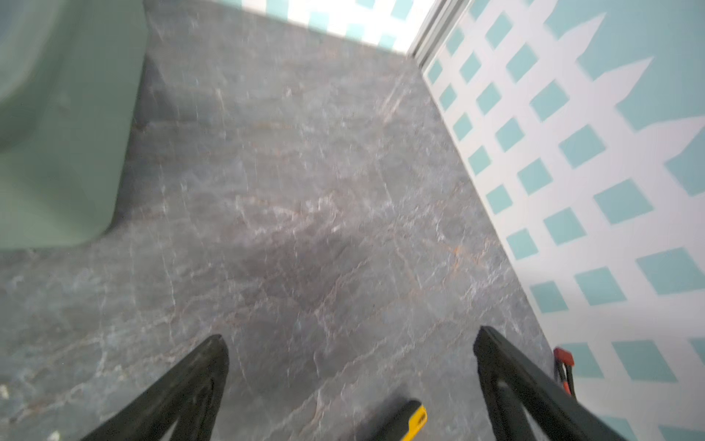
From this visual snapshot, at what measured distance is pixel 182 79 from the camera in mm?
224

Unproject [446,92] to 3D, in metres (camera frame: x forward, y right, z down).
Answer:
(0.407, 0.164, -0.186)

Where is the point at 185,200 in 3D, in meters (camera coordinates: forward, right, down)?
(0.178, -0.116, -0.009)

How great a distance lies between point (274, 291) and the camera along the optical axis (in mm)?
172

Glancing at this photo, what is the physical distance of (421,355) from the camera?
0.624ft

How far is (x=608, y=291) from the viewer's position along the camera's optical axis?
23.3 cm

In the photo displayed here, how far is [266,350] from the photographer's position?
0.15 m

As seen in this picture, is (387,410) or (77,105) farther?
(387,410)

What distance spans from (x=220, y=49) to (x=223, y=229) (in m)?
0.19

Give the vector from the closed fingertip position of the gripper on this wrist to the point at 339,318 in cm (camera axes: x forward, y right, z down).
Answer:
(8.5, -0.6, 2.1)

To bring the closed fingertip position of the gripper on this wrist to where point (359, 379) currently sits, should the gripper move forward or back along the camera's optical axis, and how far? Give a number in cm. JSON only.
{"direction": "forward", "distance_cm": 7.1}

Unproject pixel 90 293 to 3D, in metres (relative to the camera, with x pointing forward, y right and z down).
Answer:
(0.137, -0.143, 0.041)

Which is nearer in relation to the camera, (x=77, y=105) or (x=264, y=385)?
(x=77, y=105)

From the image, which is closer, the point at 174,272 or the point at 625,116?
the point at 174,272

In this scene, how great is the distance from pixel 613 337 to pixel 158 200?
403 mm

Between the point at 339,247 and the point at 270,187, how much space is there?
7.5 cm

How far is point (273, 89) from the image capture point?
0.857ft

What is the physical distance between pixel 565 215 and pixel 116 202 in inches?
15.63

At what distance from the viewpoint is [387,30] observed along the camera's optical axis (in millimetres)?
417

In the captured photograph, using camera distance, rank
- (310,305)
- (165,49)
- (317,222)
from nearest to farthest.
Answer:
(310,305)
(317,222)
(165,49)

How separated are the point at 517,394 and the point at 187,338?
0.526ft

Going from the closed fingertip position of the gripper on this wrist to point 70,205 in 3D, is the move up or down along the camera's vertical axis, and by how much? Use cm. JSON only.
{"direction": "up", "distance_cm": 5.4}

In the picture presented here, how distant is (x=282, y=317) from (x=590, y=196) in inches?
12.07

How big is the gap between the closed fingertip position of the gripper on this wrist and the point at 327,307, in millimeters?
88

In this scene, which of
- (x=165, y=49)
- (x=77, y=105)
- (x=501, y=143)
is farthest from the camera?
(x=501, y=143)

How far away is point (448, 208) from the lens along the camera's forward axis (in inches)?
11.05

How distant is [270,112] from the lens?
24.5 centimetres
